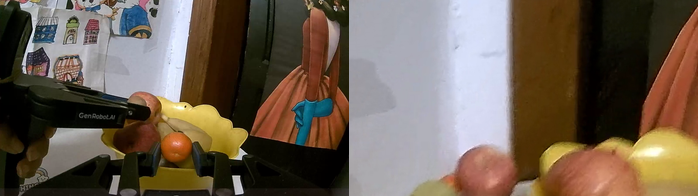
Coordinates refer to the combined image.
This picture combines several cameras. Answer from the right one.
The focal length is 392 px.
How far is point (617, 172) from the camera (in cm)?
22.4
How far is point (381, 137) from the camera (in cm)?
30.1
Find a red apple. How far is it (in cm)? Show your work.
Pixel: (485, 174)
Endpoints: (457, 164), (514, 188)
Size in the image = sqrt((514 - 457)**2 + (188 - 164)**2) = 62 px
Actual size ~ 6.7 cm
Depth = focal length * actual size / size in the image = 392 * 6.7 / 62 = 42.4 cm
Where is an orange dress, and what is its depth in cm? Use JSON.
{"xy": [691, 73], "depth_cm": 75.3}
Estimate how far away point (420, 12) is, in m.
0.349
